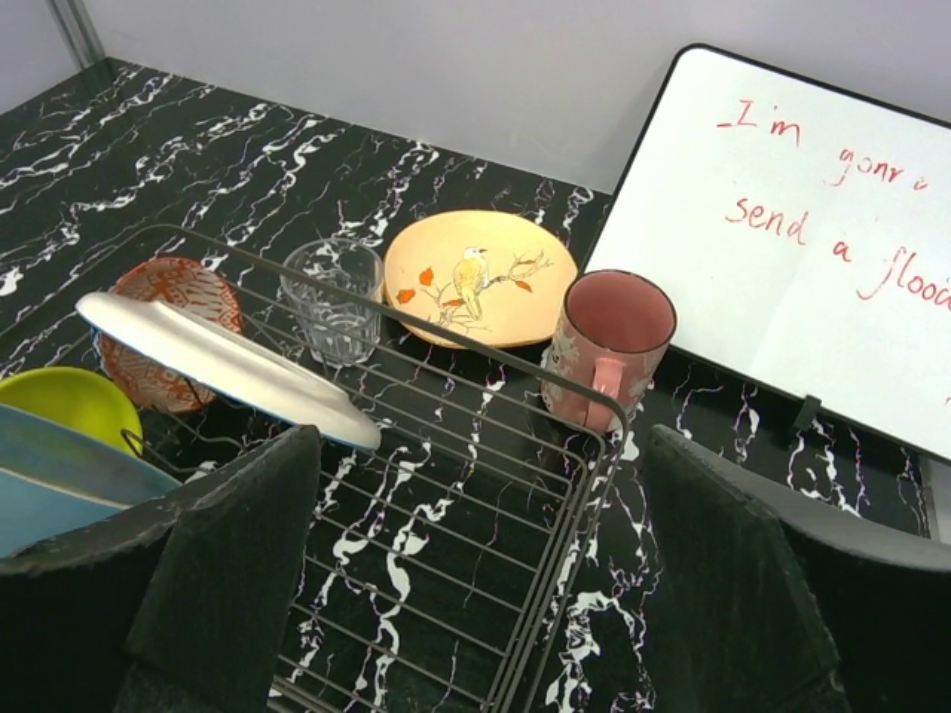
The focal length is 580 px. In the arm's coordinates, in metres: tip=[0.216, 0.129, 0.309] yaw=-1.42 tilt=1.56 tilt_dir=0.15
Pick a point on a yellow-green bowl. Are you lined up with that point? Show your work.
Yellow-green bowl: pixel (78, 400)
Where the gripper would land if it went straight down: (453, 680)
Gap right in the picture ≈ -0.261 m
Gap up in the picture ≈ 0.151 m
Picture right, in the arm's axes = (cos(yaw), sin(yaw)) = (cos(-1.42), sin(-1.42)) = (0.150, -0.989)
Picture up, in the arm's axes = (-sin(yaw), cos(yaw)) = (0.989, 0.150)
Move = gap right · picture right + gap up · picture up = -0.261 · (0.150, -0.989) + 0.151 · (0.989, 0.150) = (0.110, 0.281) m
Goal = tip + move = (0.216, 0.129) + (0.110, 0.281) = (0.326, 0.410) m
Length of the move = √(0.110² + 0.281²) = 0.302 m
Lined up (within 0.02 m)? 0.302 ≥ 0.02, so no
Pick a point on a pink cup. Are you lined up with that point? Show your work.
Pink cup: pixel (615, 327)
Where the gripper would land if it went straight down: (453, 680)
Gap right in the picture ≈ 0.122 m
Gap up in the picture ≈ 0.237 m
Picture right, in the arm's axes = (cos(yaw), sin(yaw)) = (cos(-1.42), sin(-1.42)) = (0.150, -0.989)
Picture up, in the arm's axes = (-sin(yaw), cos(yaw)) = (0.989, 0.150)
Move = gap right · picture right + gap up · picture up = 0.122 · (0.150, -0.989) + 0.237 · (0.989, 0.150) = (0.253, -0.085) m
Goal = tip + move = (0.216, 0.129) + (0.253, -0.085) = (0.469, 0.044) m
Length of the move = √(0.253² + (-0.085)²) = 0.267 m
Lined up (within 0.02 m)? 0.267 ≥ 0.02, so no
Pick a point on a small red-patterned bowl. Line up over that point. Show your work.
Small red-patterned bowl: pixel (176, 281)
Where the gripper would land if it went straight down: (453, 680)
Gap right in the picture ≈ -0.218 m
Gap up in the picture ≈ 0.248 m
Picture right, in the arm's axes = (cos(yaw), sin(yaw)) = (cos(-1.42), sin(-1.42)) = (0.150, -0.989)
Picture up, in the arm's axes = (-sin(yaw), cos(yaw)) = (0.989, 0.150)
Move = gap right · picture right + gap up · picture up = -0.218 · (0.150, -0.989) + 0.248 · (0.989, 0.150) = (0.213, 0.253) m
Goal = tip + move = (0.216, 0.129) + (0.213, 0.253) = (0.429, 0.382) m
Length of the move = √(0.213² + 0.253²) = 0.331 m
Lined up before the move (within 0.02 m)? 0.331 ≥ 0.02, so no
